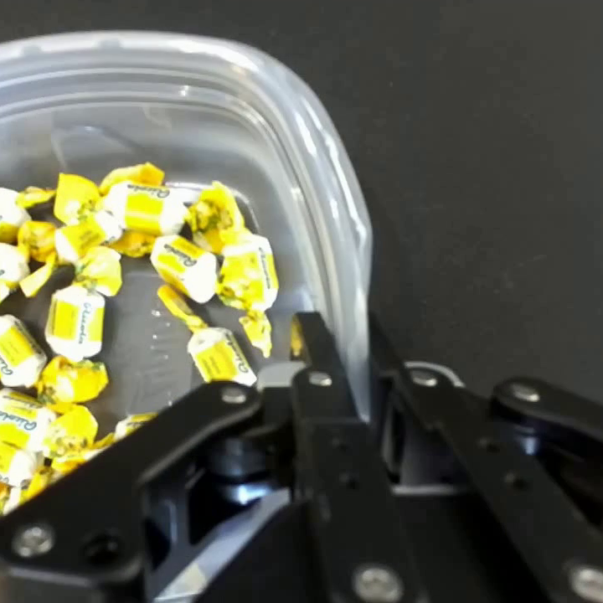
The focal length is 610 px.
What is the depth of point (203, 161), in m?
0.21
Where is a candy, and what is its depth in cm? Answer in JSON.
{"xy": [186, 265], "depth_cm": 20.2}
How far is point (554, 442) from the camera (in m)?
0.11
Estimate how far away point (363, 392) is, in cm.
15.2
